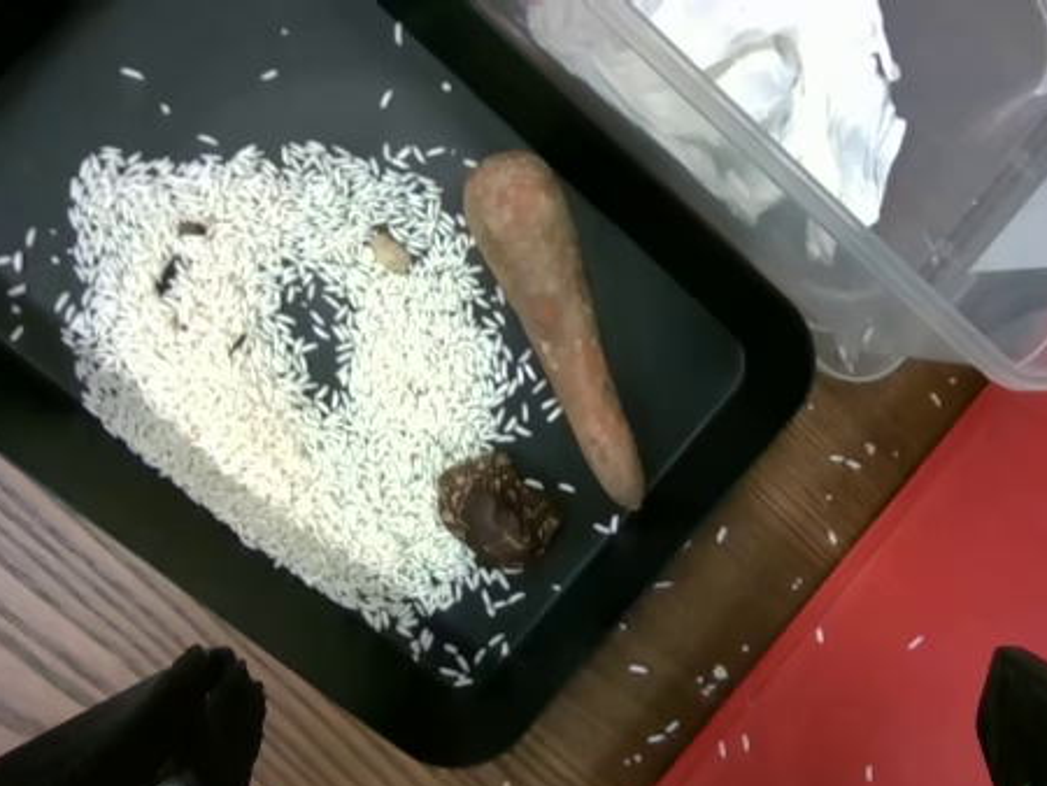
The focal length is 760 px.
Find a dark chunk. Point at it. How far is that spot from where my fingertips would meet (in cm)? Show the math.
Where the fingertips would meet: pixel (613, 688), depth ~ 9.5 cm
Dark chunk: pixel (496, 505), depth ~ 24.6 cm
Ahead = object depth - fingertip depth = 24.6 - 9.5 = 15.1 cm
Right of the fingertips ~ -3.9 cm
Down from the fingertips ~ -0.6 cm
Straight-line distance = sqrt(ahead**2 + right**2 + down**2) = sqrt(15.1**2 + (-3.9)**2 + (-0.6)**2) = 15.6 cm
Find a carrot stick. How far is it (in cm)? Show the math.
Pixel: (561, 315)
Edges: (499, 153), (604, 488)
Size in pixels = sqrt((604 - 499)**2 + (488 - 153)**2) = 351 px
Real size ~ 11.6 cm
Distance from the camera = focal length * real size / size in pixels = 760 * 11.6 / 351 = 25.1 cm
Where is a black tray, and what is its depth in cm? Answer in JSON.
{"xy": [15, 140], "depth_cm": 23.9}
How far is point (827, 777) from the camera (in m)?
0.298
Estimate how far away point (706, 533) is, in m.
0.285
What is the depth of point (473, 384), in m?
0.265
